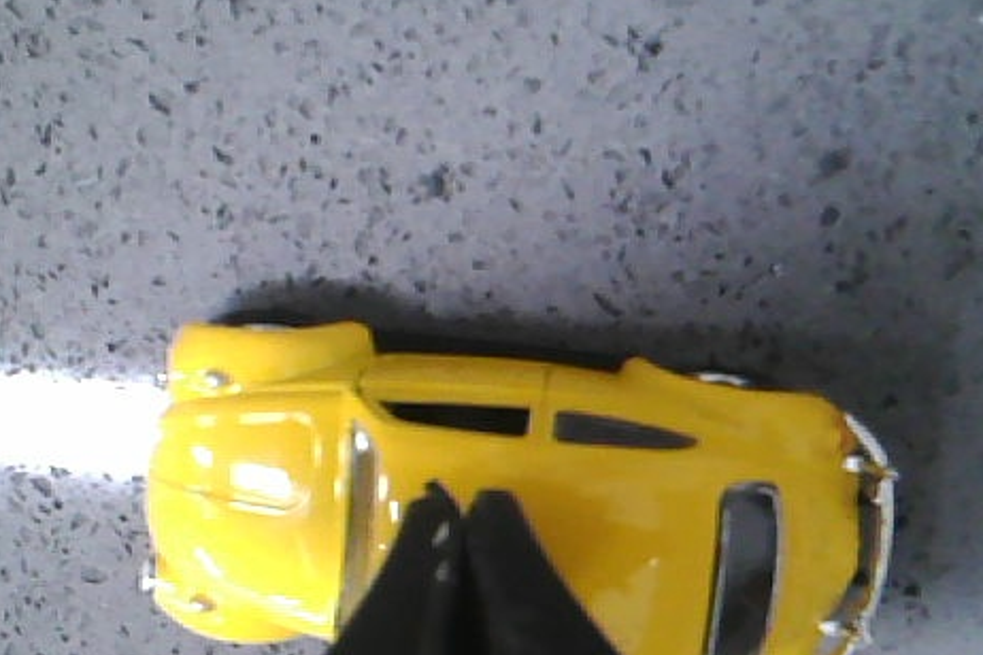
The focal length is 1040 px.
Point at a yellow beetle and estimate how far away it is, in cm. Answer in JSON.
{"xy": [713, 515], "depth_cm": 13.3}
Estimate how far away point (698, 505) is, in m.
0.132
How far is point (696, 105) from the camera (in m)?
0.159
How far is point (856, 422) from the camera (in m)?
0.146
